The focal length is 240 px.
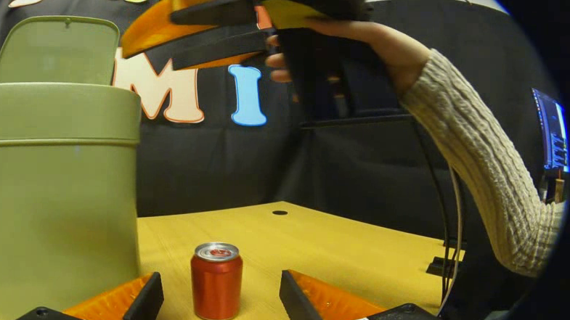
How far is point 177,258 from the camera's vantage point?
1.207 ft

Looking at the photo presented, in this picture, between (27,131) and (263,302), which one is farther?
(263,302)

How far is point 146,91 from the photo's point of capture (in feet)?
1.960

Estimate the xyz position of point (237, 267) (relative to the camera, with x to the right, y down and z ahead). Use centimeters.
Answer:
(-4.4, 12.6, 21.3)

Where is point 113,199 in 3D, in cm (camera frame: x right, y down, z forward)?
(-11.9, 3.1, 12.8)

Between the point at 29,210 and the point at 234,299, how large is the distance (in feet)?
0.754

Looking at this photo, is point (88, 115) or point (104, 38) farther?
point (104, 38)

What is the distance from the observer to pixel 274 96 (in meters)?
0.977

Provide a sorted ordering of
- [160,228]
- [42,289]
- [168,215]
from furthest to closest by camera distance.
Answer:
[168,215]
[160,228]
[42,289]

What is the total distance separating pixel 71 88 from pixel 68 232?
0.376 ft

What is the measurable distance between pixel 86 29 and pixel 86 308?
37.5cm

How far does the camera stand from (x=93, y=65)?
0.714ft

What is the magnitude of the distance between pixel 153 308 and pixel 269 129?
89.9cm

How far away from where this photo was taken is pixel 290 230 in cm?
61.6

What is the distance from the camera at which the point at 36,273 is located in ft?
0.225

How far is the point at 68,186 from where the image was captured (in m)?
0.101

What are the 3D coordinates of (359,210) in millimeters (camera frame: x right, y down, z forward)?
(333, 236, 948)

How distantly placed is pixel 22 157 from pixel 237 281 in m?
0.239

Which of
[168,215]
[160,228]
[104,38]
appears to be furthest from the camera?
[168,215]

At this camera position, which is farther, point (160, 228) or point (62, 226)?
point (160, 228)

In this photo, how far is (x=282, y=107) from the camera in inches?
39.51

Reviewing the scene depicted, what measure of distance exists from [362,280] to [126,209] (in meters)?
0.378

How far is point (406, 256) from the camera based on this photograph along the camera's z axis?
42.6 centimetres
